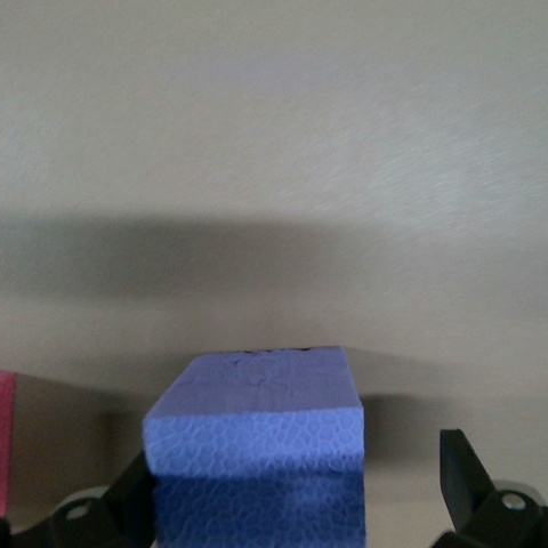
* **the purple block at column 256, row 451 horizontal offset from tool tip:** 0.5 inches left
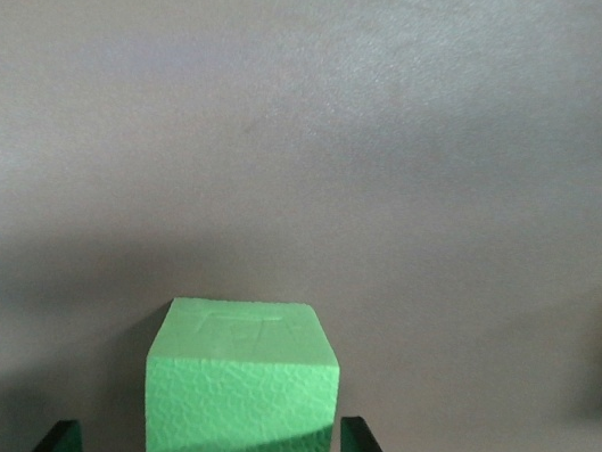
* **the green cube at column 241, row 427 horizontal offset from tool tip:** 0.4 inches right
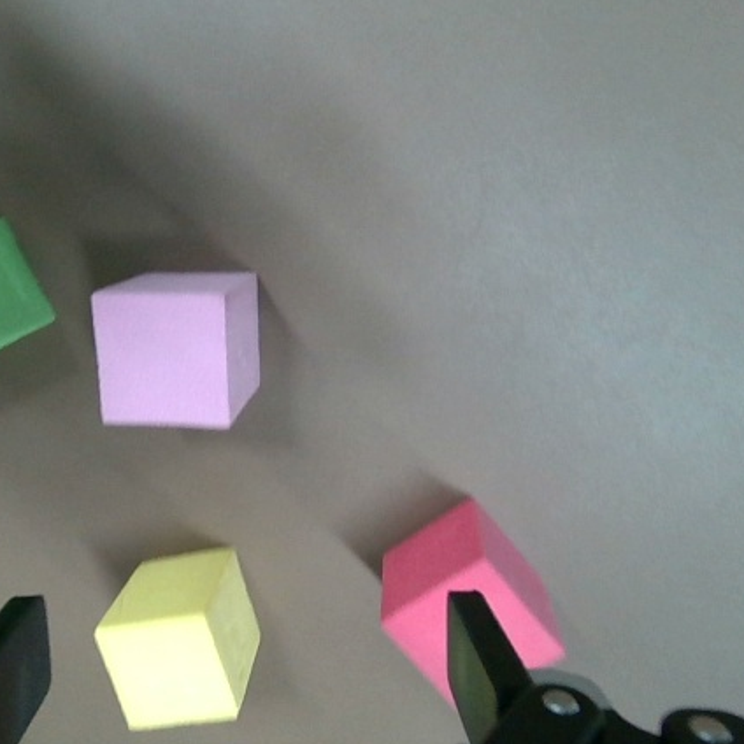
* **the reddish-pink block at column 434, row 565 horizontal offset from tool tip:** 3.1 inches right
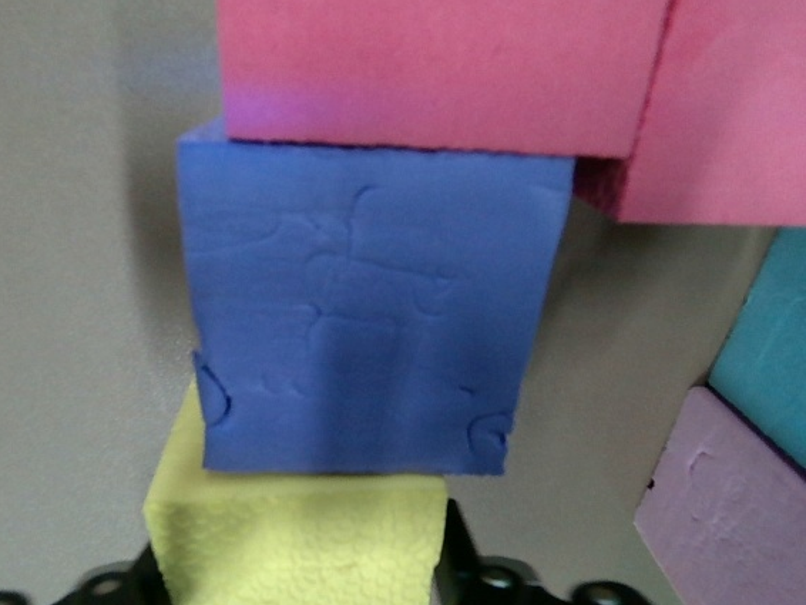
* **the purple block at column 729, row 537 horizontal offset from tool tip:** 4.6 inches right
